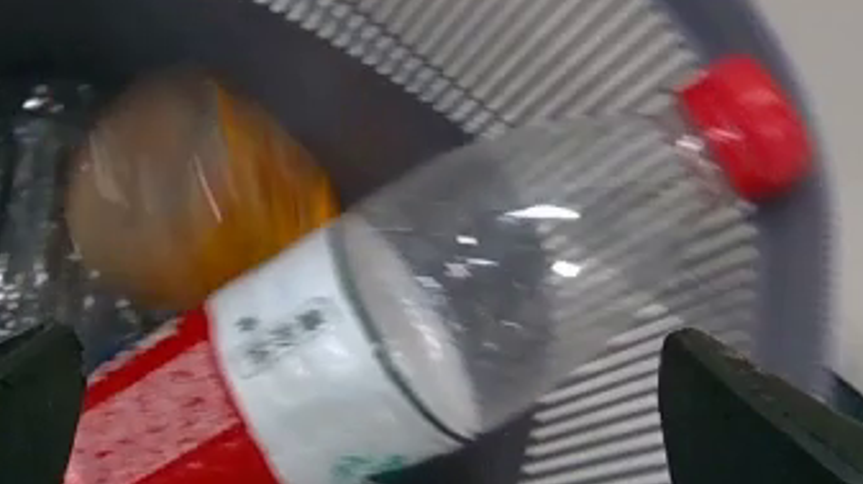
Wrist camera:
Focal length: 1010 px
Question: Does a tool sliding straight from the bottle at pixel [413, 323] to the red cap at pixel [749, 124] move toward the image's left edge?
Answer: No

Question: If this photo were mirrored horizontally, which would appear on the right, the red cap at pixel [749, 124] or the bottle at pixel [413, 323]?
Answer: The bottle

Question: If the items were numbered upward starting from the bottom of the picture, which of the bottle at pixel [413, 323] or the red cap at pixel [749, 124] gets the larger number?
Answer: The red cap

